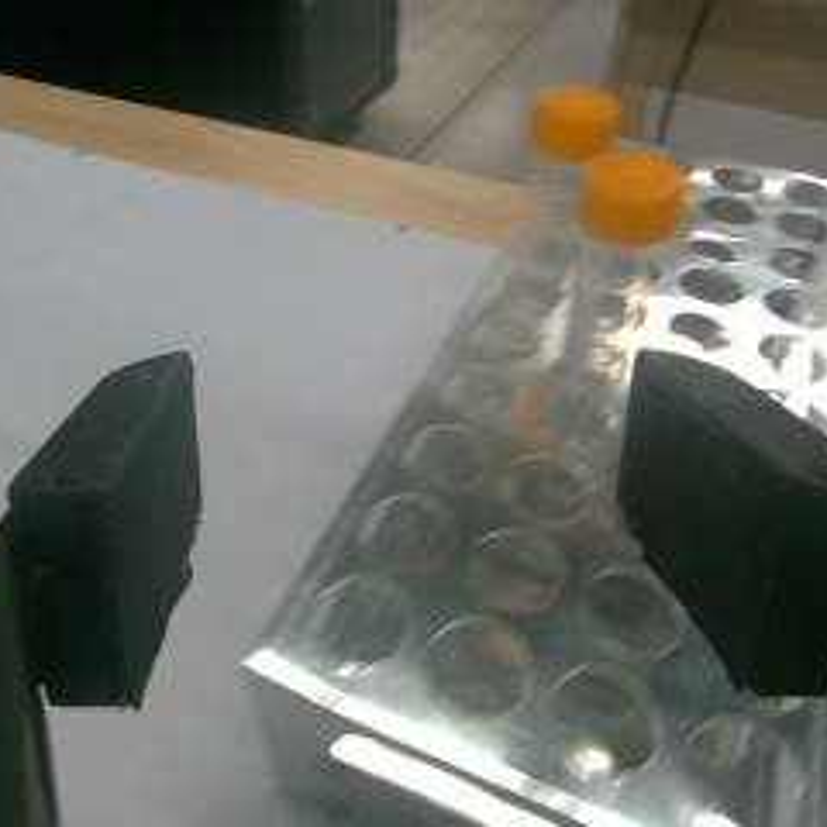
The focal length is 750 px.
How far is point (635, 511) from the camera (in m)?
0.101
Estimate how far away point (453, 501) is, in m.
0.166
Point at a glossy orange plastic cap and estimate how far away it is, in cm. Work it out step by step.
Position in the image: (573, 111)
Opposite edges: (532, 124), (615, 124)
Size in the image = 615 - 532 = 83 px
True size ≈ 1.9 cm
Distance = focal length * true size / size in the image = 750 * 1.9 / 83 = 17.2 cm
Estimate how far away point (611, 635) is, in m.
0.144
